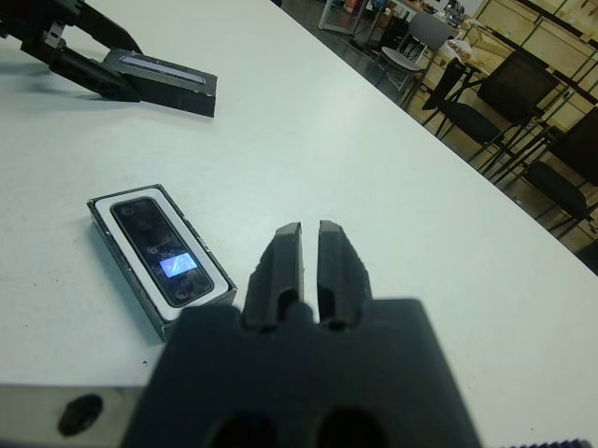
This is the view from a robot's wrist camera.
- From where this photo was taken, how far away is the box seen at (110,245) (cm)? Just the number.
= 17.2
- Find a small bluish-white screen. Give the pixel, then the depth in cm.
= (178,266), 17.9 cm
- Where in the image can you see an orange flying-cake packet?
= not in view
